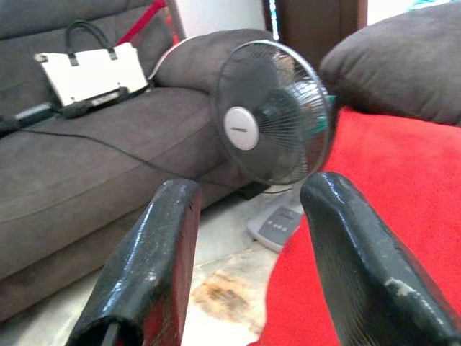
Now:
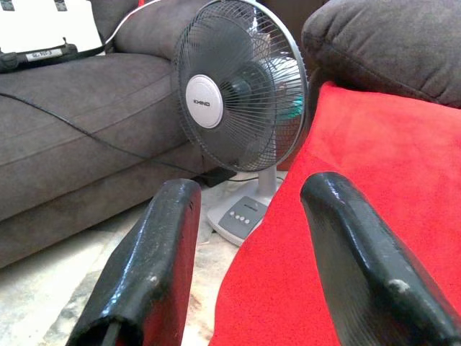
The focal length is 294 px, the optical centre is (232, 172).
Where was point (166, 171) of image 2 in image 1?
[209, 188]
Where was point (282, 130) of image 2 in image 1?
[310, 144]
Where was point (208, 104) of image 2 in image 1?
[245, 130]
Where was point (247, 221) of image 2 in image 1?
[284, 229]
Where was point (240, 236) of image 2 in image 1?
[279, 242]
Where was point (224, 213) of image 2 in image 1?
[262, 222]
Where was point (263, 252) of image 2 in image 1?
[302, 250]
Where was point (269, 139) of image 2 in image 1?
[300, 154]
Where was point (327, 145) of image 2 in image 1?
[347, 161]
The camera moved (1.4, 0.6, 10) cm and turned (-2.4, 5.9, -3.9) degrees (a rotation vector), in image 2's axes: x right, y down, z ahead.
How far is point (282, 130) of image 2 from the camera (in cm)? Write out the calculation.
Same point in image 1: (310, 144)
Lens distortion: small
Without the rotation = (310, 144) rotated by (2.4, -5.9, 3.9) degrees = (281, 137)
Parallax in y = 137 - 130 = 7 px, too small to triangulate
Estimated depth ~ 53.9 cm
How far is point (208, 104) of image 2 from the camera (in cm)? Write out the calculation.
Same point in image 1: (245, 130)
Lens distortion: small
Without the rotation = (245, 130) rotated by (2.4, -5.9, 3.9) degrees = (218, 117)
Parallax in y = 117 - 104 = 13 px
Pixels from centre = 117 - 172 = -55 px
Depth = (focal length * move down - pixels from centre * move ahead) / parallax = (294 * 0.6 - (-55) * 10) / 13 = (176.4 - (-550)) / 13 = 726.4 / 13 = 55.9 cm
